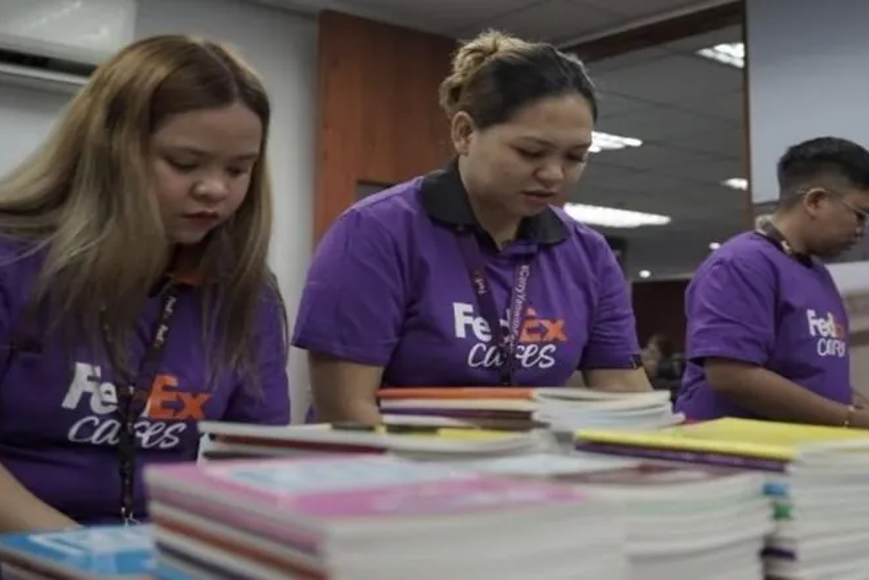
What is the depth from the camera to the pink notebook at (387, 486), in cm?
58.5
